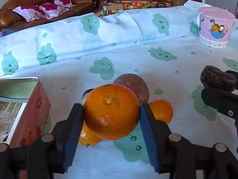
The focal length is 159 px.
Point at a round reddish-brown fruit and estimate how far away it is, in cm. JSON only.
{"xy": [136, 87], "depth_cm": 17.8}
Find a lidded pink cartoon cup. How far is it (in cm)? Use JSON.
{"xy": [215, 29], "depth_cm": 30.8}
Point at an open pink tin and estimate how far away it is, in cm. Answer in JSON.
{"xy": [32, 113], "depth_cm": 16.3}
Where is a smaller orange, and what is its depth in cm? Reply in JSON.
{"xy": [161, 110], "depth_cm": 16.1}
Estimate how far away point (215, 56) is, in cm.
29.9
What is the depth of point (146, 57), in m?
0.311
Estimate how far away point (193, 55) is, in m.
0.306
